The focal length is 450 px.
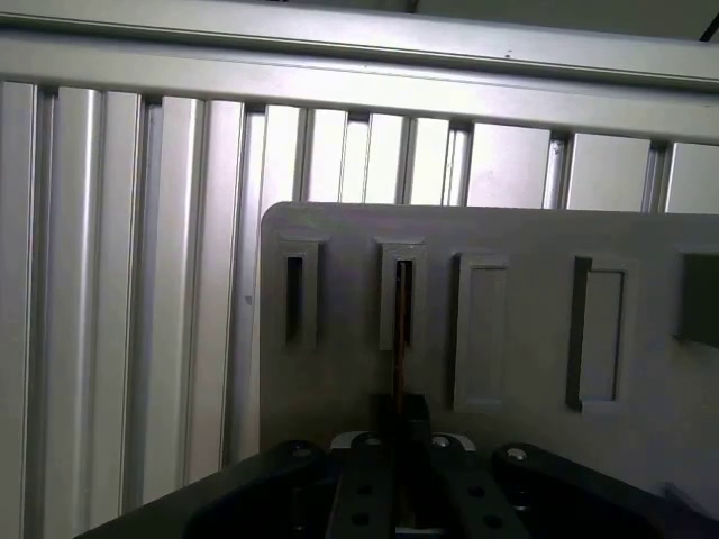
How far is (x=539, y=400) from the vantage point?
0.17 metres

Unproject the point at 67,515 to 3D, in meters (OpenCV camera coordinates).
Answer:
(-0.119, 0.099, 0.179)

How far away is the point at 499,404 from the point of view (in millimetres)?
161

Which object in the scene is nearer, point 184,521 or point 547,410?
point 184,521

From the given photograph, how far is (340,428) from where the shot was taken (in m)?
0.17

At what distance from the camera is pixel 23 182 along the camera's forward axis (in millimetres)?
169

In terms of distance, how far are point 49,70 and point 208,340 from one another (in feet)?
0.39

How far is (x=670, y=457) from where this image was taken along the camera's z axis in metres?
0.17

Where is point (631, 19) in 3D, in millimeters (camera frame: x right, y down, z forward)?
(110, -103, 177)

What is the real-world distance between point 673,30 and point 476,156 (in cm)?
9.9

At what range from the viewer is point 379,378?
0.17 meters

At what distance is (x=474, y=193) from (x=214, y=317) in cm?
11.2

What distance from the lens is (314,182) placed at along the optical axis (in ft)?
0.56

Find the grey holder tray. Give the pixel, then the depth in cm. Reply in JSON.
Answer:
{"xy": [517, 236], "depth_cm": 16.3}

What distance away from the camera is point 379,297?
16.3 centimetres

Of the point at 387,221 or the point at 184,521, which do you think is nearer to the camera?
the point at 184,521

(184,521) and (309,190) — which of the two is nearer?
(184,521)

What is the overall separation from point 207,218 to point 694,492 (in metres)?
0.22

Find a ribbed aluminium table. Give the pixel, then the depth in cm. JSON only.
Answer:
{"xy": [136, 282], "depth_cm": 17.4}
